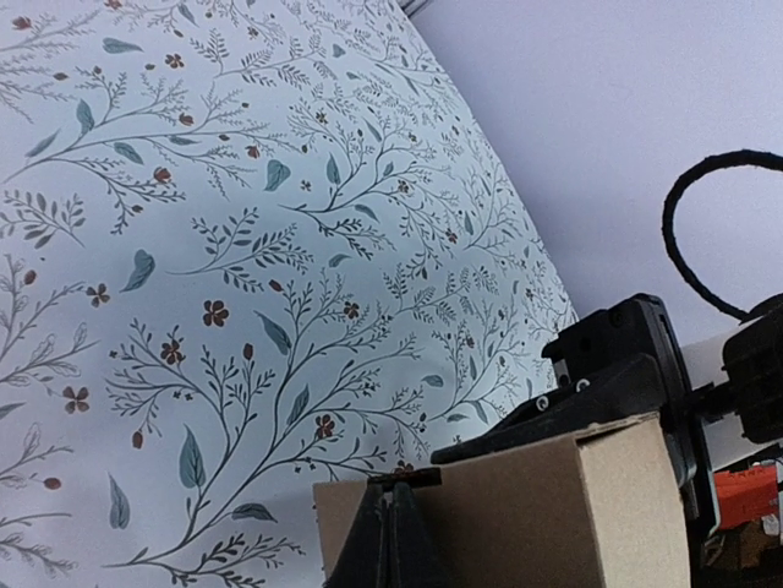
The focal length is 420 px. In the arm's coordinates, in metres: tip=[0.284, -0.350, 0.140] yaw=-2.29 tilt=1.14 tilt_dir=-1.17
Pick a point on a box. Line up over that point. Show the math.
Box: pixel (578, 508)
Going straight down, the gripper lands at: (389, 504)
Gap right in the picture ≈ 0.005 m
Gap up in the picture ≈ -0.003 m
Picture right, in the arm's axes = (cos(yaw), sin(yaw)) = (cos(-2.29), sin(-2.29)) = (-0.659, -0.752)
Picture up, in the arm's axes = (-sin(yaw), cos(yaw)) = (0.752, -0.659)
Move = gap right * picture right + gap up * picture up = 0.005 * (-0.659, -0.752) + (-0.003) * (0.752, -0.659) = (-0.006, -0.002) m
New position = tip + move = (0.284, -0.350) + (-0.006, -0.002) = (0.278, -0.352) m
Distance to move = sqrt((-0.006)^2 + (-0.002)^2) = 0.006 m
Already lined up (within 0.02 m)? 0.006 < 0.02, so yes
